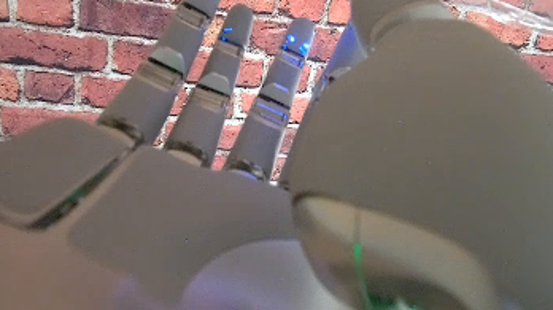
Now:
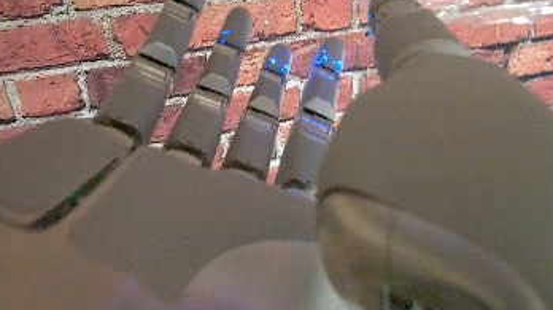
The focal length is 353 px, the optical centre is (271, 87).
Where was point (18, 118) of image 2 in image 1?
[11, 19]
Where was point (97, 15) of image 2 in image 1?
out of view
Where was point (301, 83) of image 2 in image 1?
[266, 58]
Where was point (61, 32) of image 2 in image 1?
out of view
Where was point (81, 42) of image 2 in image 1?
out of view
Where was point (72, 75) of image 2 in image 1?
out of view
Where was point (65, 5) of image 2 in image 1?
out of view
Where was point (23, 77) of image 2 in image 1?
out of view
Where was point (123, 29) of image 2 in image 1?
out of view
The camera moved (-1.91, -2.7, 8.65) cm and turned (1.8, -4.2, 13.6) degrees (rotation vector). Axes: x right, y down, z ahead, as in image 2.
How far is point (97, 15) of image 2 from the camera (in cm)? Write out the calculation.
Same point in image 1: out of view, so can't triangulate
Depth: about 50.5 cm
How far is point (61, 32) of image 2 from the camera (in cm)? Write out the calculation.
Same point in image 1: out of view, so can't triangulate
Depth: about 50.2 cm
